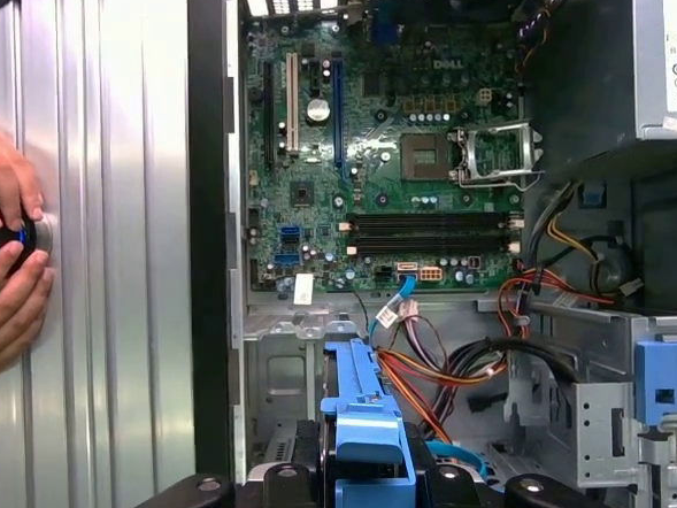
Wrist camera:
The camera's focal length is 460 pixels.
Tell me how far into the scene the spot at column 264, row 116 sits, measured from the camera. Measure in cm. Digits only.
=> 40.3
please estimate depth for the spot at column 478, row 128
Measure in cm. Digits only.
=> 40.1
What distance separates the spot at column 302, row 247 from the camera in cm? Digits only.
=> 39.6
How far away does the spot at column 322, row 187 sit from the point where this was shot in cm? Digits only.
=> 40.6
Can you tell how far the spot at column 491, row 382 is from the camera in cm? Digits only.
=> 41.6
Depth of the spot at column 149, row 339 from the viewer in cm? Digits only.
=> 41.8
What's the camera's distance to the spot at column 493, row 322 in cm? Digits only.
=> 41.6
